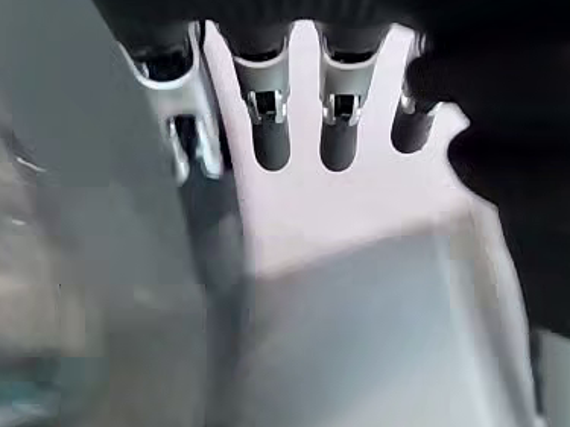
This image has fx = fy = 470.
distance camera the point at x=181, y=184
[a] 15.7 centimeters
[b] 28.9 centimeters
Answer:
a
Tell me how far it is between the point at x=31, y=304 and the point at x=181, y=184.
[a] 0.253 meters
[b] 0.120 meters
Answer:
b
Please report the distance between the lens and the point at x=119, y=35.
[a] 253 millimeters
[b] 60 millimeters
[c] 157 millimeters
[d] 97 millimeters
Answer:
d
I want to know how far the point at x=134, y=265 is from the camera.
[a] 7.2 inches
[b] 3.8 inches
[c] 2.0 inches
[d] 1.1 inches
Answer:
a
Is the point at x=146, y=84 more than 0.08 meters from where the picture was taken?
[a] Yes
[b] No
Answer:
a
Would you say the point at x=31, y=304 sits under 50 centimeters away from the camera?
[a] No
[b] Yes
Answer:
b
